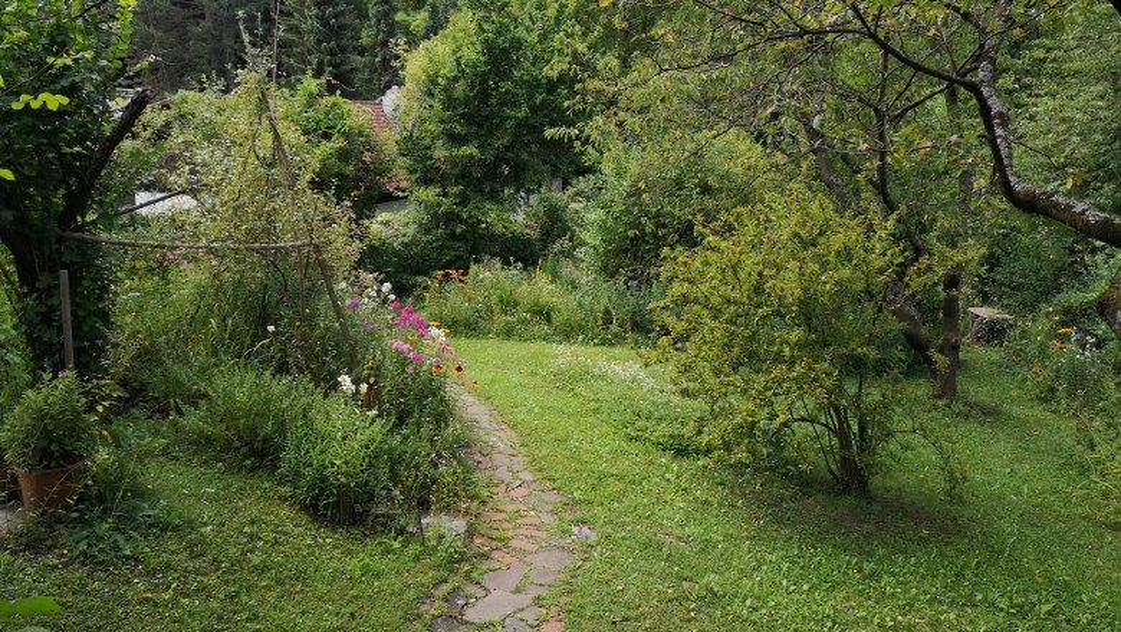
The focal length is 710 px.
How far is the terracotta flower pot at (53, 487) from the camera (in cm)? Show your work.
Edges: (18, 484), (81, 478)
Physical span ≈ 33.7 cm
Span in the image = √((81 - 18)² + (484 - 478)²) = 63 px
Depth = focal length · physical span / span in the image = 710 · 33.7 / 63 = 379.8 cm
